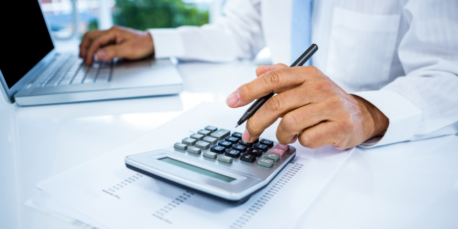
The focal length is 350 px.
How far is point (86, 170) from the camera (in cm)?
30.9
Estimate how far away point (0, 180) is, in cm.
30.9
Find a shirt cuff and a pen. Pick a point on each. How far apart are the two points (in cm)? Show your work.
Shirt cuff: pixel (395, 115), depth ~ 37.9 cm
Pen: pixel (268, 96), depth ~ 35.5 cm
Difference in the image plane ~ 14.2 cm
Depth difference = 37.9 - 35.5 = 2.4 cm
Total distance = sqrt(difference in the image plane**2 + depth difference**2) = sqrt(14.2**2 + 2.4**2) = 14.4 cm
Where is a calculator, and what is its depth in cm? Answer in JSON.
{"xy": [216, 164], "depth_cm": 30.4}
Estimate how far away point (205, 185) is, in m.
0.262
